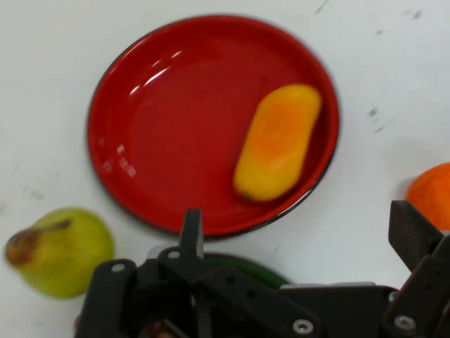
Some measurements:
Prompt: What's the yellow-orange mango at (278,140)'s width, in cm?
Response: 5.4 cm

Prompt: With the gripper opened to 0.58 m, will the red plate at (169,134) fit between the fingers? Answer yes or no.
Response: Yes

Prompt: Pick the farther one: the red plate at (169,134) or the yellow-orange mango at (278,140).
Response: The red plate

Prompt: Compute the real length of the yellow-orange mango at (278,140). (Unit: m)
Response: 0.116 m

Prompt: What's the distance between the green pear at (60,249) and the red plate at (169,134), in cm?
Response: 15.4 cm

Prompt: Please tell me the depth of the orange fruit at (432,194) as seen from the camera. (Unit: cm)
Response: 34.9 cm

